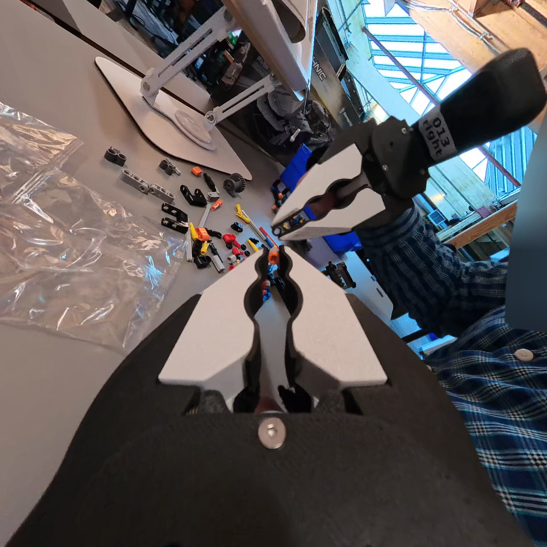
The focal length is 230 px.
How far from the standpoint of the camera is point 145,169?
23.4cm

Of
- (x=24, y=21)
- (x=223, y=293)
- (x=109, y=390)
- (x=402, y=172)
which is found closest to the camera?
(x=109, y=390)

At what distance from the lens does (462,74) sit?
4.712m

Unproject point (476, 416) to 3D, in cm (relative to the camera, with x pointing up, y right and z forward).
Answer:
(-13.9, 19.8, 22.4)

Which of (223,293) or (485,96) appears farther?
(485,96)

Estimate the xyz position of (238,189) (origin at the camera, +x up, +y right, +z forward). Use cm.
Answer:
(12.9, -5.4, 35.0)

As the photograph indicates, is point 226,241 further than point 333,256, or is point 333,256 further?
point 333,256

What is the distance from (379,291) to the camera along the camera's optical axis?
73.6 centimetres

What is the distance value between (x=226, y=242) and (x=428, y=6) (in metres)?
5.336

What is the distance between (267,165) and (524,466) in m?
0.660

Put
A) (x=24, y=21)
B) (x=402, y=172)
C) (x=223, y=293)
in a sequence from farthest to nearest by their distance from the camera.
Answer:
(x=24, y=21), (x=402, y=172), (x=223, y=293)

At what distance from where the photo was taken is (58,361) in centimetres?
10.7

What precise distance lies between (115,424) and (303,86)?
48.1 centimetres

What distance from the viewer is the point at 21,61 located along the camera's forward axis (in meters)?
0.198

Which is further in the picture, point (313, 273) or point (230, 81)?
point (230, 81)

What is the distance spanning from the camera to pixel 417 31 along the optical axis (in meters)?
4.671

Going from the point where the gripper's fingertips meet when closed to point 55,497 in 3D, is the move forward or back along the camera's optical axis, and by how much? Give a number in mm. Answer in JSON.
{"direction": "back", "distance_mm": 108}

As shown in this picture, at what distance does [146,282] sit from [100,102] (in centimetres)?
23.0

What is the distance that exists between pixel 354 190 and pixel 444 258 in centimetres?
22.5

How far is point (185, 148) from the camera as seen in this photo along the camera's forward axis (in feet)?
1.052

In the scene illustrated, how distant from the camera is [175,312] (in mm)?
85

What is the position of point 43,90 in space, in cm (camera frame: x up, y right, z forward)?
(15.7, -19.7, 19.7)

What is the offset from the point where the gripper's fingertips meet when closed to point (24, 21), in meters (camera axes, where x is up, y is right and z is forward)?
(0.238, -0.251, 0.080)

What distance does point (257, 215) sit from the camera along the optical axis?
0.376 m

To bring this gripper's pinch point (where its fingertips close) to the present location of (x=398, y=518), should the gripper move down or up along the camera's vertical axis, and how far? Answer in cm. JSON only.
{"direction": "down", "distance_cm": 5.7}

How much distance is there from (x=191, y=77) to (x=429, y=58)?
524.3 centimetres

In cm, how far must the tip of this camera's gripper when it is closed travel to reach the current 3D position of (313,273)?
5.1
